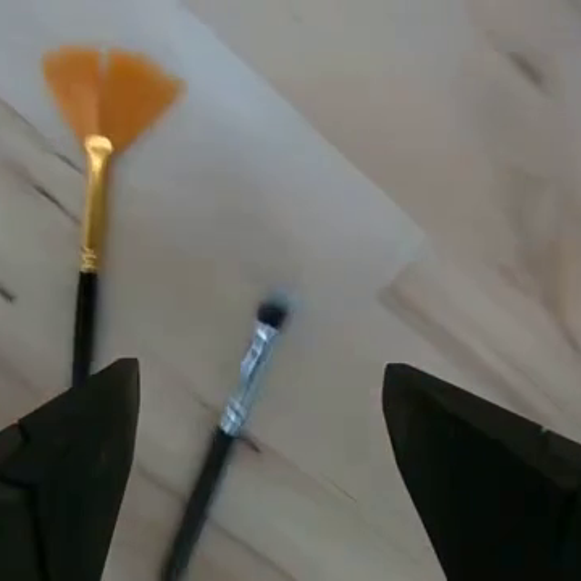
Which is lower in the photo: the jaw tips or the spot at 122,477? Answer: The spot at 122,477
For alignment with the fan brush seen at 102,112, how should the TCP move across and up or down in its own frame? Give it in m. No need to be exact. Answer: Left 0.04 metres; up 0.05 metres
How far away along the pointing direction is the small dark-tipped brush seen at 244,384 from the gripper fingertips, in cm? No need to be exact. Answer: Approximately 3 centimetres
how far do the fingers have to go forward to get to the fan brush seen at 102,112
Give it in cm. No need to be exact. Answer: Approximately 4 centimetres
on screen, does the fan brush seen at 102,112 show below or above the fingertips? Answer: Above
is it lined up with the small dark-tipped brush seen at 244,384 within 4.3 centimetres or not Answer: Yes
